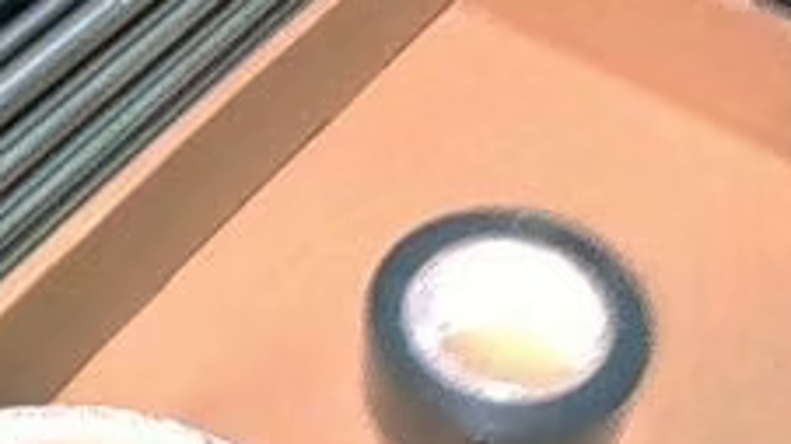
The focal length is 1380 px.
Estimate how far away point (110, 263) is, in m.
0.295
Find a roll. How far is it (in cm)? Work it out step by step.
Pixel: (509, 326)
Edges: (369, 353), (649, 353)
Size in pixels = 649 - 369 = 280 px
Real size ≈ 5.7 cm
Depth = focal length * real size / size in pixels = 1380 * 5.7 / 280 = 28.1 cm
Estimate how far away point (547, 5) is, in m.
0.372
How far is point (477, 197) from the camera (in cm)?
34.2
